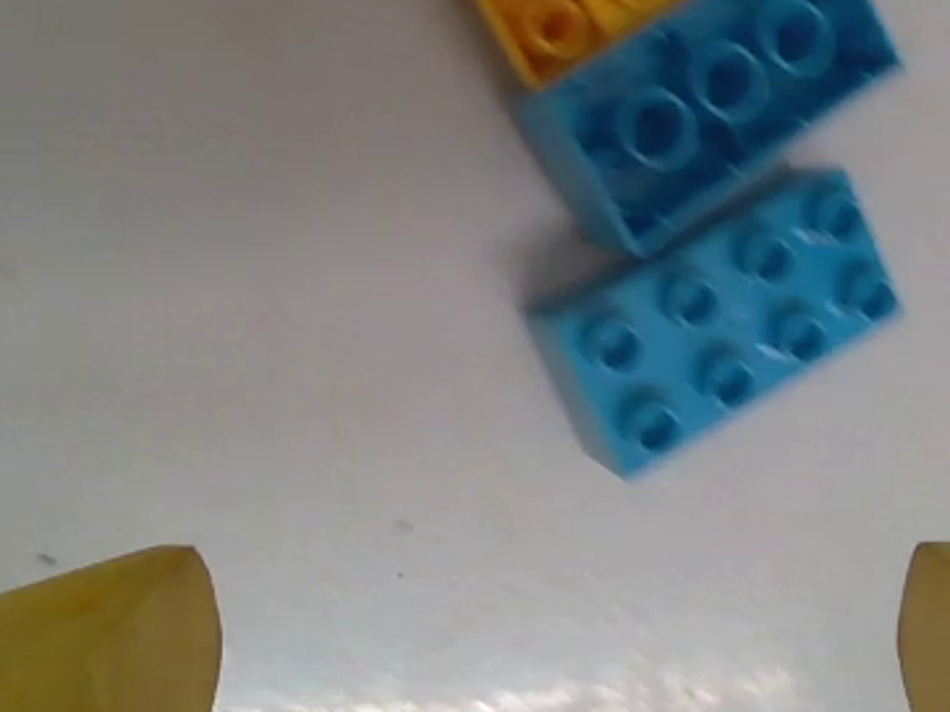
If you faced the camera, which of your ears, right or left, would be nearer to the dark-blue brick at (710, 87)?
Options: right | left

left

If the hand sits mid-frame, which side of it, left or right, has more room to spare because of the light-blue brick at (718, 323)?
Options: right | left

left

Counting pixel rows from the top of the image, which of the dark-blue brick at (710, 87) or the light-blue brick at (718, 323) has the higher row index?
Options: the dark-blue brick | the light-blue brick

the light-blue brick

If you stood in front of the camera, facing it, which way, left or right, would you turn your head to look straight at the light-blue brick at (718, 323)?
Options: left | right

left

